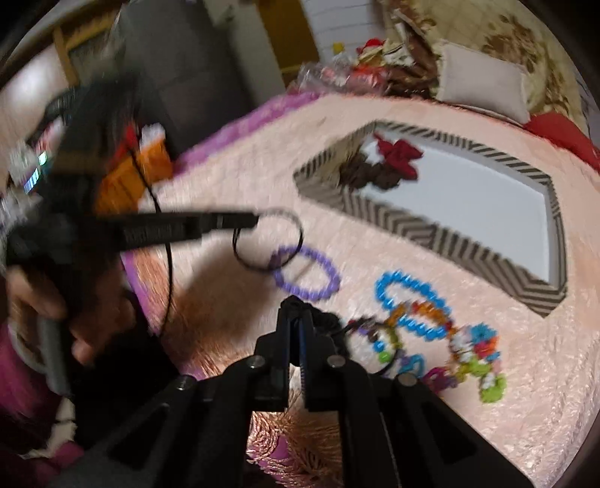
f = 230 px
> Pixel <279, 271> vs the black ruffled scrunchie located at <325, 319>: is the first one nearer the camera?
No
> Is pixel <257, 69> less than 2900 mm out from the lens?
Yes
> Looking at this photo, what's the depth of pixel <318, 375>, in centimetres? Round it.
Around 8 cm.
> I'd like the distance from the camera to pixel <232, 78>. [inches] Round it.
Somewhere near 44 in.
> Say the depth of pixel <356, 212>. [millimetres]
I'd say 235 mm.
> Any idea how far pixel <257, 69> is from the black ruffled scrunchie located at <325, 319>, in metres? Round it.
roughly 1.80 m
